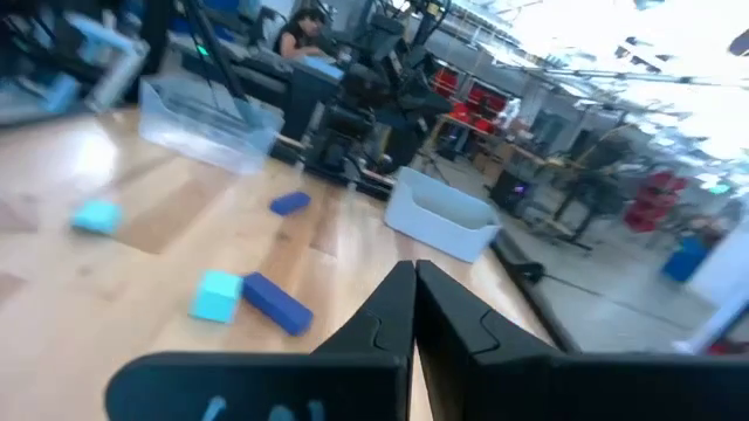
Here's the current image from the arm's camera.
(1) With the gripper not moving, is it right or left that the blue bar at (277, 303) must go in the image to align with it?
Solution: right
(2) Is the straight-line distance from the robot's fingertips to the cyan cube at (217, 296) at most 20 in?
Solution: yep
